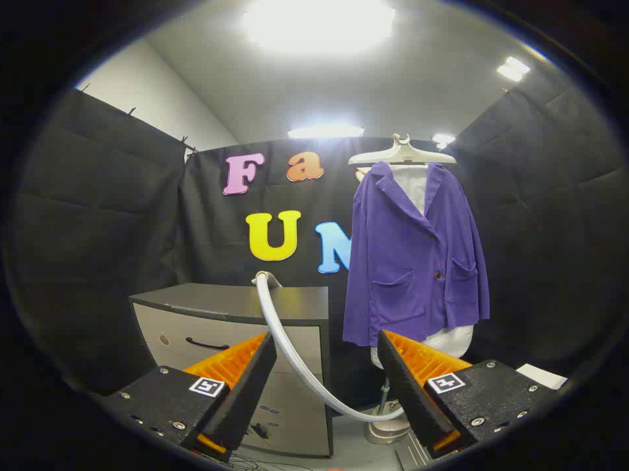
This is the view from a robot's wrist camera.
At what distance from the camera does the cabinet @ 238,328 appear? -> roughly 36.1 cm
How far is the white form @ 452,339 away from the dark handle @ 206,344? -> roughly 64.0 cm
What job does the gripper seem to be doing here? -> Possibly handling a jacket on a hanger
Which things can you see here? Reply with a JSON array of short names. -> ["purple jacket", "white hanger", "white torso form", "colourful letters", "drawer cabinet", "curved white strip", "black curtains", "ceiling lights", "gripper jaws"]
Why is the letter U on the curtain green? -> The letter U is actually yellow, not green.
